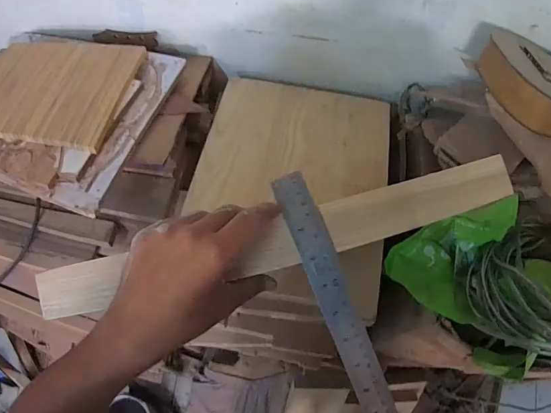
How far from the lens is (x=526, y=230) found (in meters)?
0.638

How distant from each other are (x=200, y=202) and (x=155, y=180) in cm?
11.5

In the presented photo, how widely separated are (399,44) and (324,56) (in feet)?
0.553

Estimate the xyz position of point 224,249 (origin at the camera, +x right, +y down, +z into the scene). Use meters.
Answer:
(-0.037, 0.031, 0.294)

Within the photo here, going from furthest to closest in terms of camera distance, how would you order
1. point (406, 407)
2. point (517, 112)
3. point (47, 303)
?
point (406, 407) > point (517, 112) > point (47, 303)

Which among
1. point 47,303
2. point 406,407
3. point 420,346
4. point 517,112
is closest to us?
point 47,303

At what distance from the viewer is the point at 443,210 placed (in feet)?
1.178

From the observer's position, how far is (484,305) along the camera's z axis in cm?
58.7

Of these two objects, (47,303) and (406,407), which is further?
(406,407)

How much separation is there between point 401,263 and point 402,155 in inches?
10.95

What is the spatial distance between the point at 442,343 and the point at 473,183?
1.383 ft

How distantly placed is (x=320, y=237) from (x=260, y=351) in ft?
1.960

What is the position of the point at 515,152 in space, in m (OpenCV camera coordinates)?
(0.474, -0.099, 0.707)

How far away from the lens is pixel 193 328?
29.1 cm

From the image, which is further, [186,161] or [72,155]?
[186,161]

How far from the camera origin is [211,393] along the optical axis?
4.036ft

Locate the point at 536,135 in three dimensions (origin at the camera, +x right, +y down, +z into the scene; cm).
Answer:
(46.2, -11.7, 61.2)

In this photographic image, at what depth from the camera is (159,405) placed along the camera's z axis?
1288 mm

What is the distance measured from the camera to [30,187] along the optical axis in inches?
24.51

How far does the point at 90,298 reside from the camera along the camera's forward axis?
0.323m

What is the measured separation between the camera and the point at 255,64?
34.97 inches

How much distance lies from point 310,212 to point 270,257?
51 millimetres
